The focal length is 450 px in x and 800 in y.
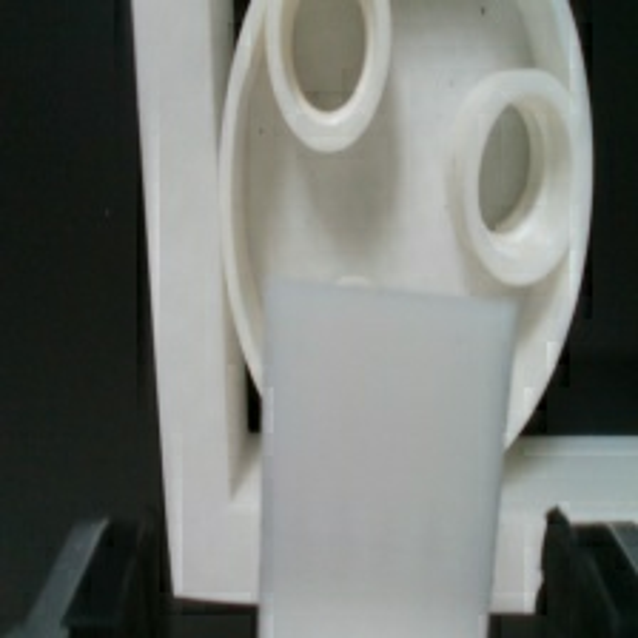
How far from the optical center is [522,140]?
0.471 ft

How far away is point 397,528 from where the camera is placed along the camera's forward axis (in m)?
0.070

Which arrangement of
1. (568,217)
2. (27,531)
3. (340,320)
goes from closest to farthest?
(340,320), (568,217), (27,531)

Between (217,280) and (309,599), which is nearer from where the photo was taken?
(309,599)

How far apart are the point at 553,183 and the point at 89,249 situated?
152 mm

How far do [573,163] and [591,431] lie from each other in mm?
70

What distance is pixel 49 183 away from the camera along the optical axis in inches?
6.17

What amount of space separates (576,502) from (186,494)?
0.122m

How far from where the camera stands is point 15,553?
0.590ft

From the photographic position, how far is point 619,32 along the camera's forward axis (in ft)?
0.474

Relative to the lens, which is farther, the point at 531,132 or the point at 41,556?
the point at 41,556

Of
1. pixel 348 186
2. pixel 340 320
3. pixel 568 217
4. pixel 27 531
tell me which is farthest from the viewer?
pixel 27 531

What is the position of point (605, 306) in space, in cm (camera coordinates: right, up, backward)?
(9.9, 0.2, -15.8)

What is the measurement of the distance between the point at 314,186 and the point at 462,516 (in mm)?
92

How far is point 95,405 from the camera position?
16.9cm

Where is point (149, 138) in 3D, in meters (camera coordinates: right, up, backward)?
(-0.048, 0.028, -0.126)

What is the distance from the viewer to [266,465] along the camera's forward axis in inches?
2.74

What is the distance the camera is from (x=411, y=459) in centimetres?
6.8

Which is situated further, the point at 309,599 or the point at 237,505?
the point at 237,505

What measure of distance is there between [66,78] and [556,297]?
0.525 feet

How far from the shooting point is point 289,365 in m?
0.066

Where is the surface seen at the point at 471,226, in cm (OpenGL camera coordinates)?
(4.2, 1.4, -12.9)

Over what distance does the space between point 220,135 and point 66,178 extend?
6.5 cm
